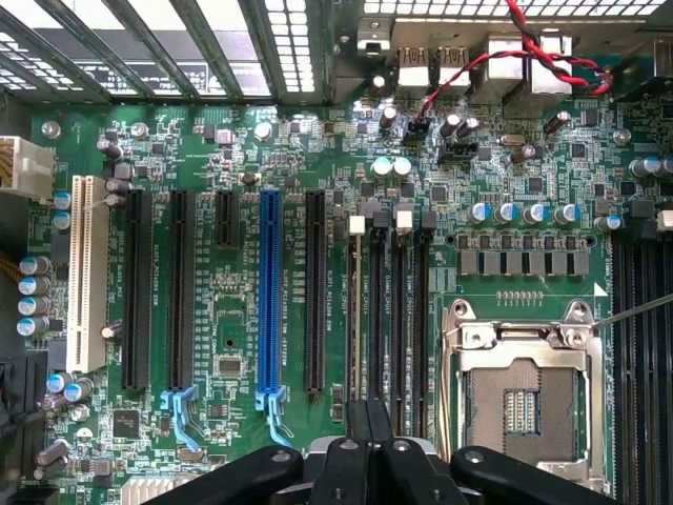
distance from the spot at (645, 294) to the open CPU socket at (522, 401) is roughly 76mm
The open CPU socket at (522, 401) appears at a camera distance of 190mm.
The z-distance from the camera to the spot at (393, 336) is 191mm.
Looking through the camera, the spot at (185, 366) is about 189mm away.
